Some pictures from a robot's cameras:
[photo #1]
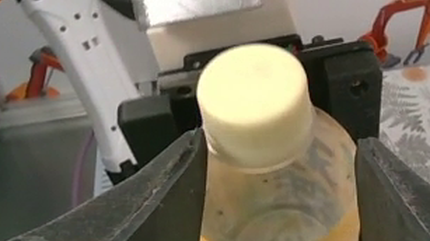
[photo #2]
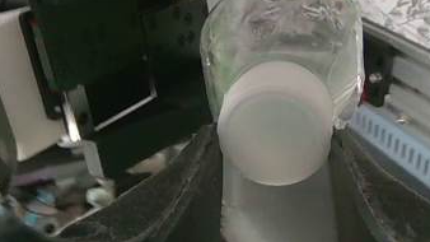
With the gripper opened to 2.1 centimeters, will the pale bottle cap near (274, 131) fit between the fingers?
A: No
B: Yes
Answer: A
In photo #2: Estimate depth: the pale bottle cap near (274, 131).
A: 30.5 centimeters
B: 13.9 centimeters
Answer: B
